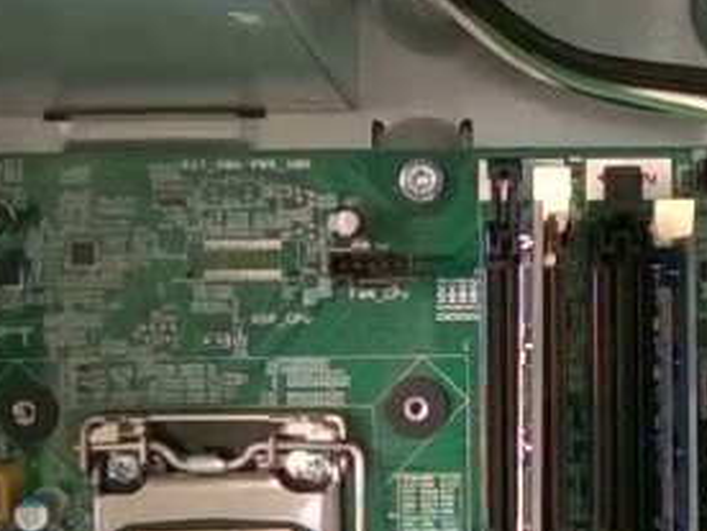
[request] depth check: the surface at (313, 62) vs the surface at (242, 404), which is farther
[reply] It would be the surface at (242, 404).
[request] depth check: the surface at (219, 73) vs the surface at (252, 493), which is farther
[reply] It would be the surface at (252, 493).
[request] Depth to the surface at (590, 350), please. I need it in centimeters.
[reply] It's 18.5 cm away.
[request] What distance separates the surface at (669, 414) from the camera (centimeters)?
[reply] Roughly 17.2 cm from the viewpoint.
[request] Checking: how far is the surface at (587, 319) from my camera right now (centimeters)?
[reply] About 18.4 cm from the camera.
